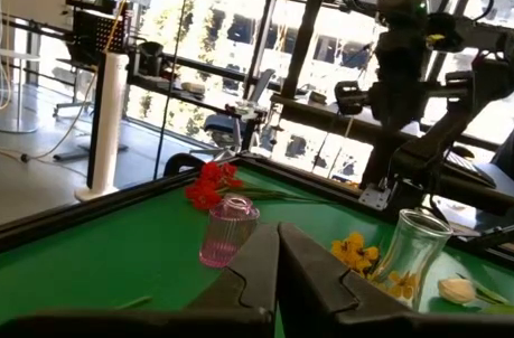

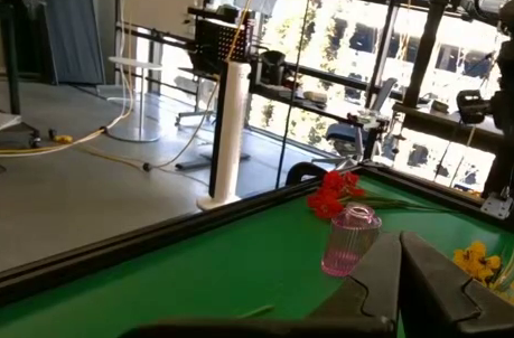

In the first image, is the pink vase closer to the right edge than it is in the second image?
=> no
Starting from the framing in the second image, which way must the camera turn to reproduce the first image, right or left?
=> right
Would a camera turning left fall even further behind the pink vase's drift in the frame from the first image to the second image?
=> yes
